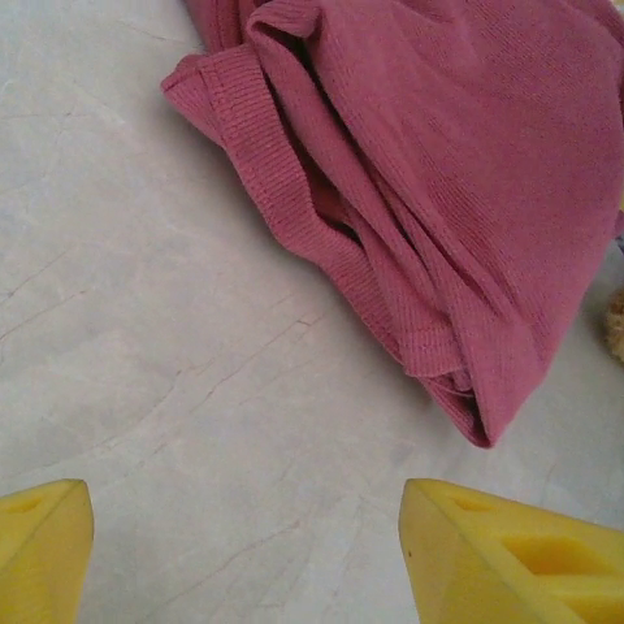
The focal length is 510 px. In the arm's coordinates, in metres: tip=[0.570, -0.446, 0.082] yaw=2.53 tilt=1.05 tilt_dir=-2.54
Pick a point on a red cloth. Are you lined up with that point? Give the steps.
Red cloth: at (427, 148)
Spot straight below the gripper: (143, 529)
Offset right in the picture ~ 0.072 m
Offset up in the picture ~ 0.122 m
Picture right, in the arm's axes = (cos(yaw), sin(yaw)) = (cos(2.53), sin(2.53)) = (-0.819, 0.574)
Picture up, in the arm's axes = (-sin(yaw), cos(yaw)) = (-0.574, -0.819)
Move = offset right * picture right + offset up * picture up = 0.072 * (-0.819, 0.574) + 0.122 * (-0.574, -0.819) = (-0.129, -0.059) m
New position = tip + move = (0.570, -0.446) + (-0.129, -0.059) = (0.441, -0.505) m
Length of the move = sqrt((-0.129)**2 + (-0.059)**2) = 0.142 m
Lined up (within 0.02 m)? 0.142 >= 0.02, so no
